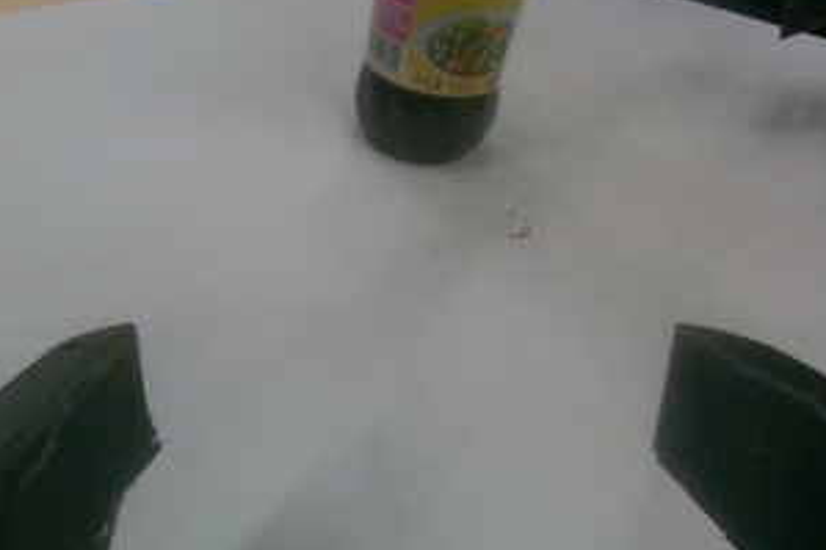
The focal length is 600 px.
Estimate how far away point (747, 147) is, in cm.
32.6
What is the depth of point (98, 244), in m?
0.208
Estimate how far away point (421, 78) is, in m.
0.242
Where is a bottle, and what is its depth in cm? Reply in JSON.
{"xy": [443, 23], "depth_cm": 22.6}
